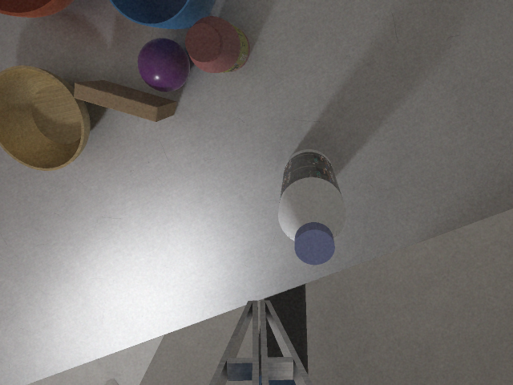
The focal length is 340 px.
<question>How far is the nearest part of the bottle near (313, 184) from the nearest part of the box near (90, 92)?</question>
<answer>About 6.0 inches</answer>
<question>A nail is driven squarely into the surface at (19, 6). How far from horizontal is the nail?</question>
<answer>About 25 deg</answer>
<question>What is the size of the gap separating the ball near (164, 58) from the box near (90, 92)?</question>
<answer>About 0.5 inches</answer>
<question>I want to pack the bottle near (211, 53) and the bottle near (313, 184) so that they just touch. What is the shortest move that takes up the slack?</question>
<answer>About 4.7 inches</answer>
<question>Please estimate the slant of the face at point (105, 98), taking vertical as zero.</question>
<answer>About 90 deg</answer>
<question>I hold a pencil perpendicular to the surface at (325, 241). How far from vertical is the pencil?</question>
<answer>About 0 deg</answer>
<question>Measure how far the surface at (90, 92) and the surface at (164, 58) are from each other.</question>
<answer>About 3.6 inches</answer>
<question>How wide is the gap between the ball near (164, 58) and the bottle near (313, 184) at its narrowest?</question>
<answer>About 6.0 inches</answer>
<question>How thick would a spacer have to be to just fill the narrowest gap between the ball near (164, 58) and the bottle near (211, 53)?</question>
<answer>About 0.7 inches</answer>
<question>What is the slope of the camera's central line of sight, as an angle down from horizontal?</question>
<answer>About 69 deg</answer>
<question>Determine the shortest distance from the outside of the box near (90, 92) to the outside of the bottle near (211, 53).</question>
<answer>About 2.6 inches</answer>
